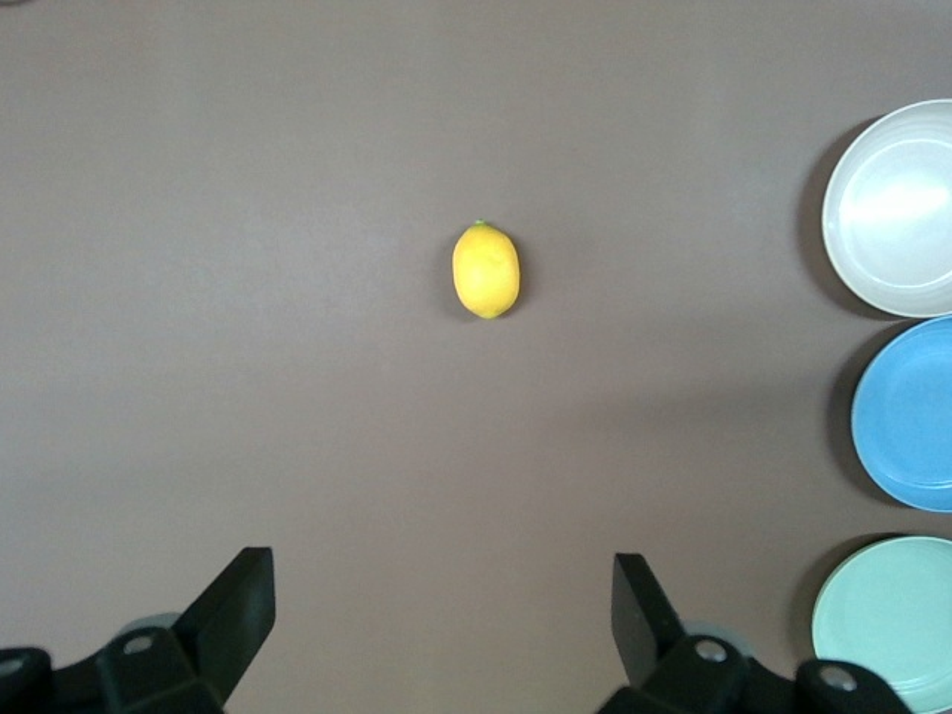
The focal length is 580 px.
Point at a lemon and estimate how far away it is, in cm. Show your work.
Location: (484, 253)
Opposite edges: (480, 220), (491, 316)
Size in pixels = √((491 − 480)² + (316 − 220)²) = 97 px
Real size ≈ 9.2 cm
Distance from the camera = focal length × real size ÷ size in pixels = 580 × 9.2 ÷ 97 = 55.0 cm
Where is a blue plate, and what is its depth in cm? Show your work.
Location: (903, 393)
Opposite edges: (902, 333), (902, 502)
Size in pixels = 502 − 333 = 169 px
Real size ≈ 16.9 cm
Distance from the camera = focal length × real size ÷ size in pixels = 580 × 16.9 ÷ 169 = 58.0 cm
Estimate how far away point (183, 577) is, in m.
0.64
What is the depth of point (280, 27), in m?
0.56
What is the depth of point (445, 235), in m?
0.58
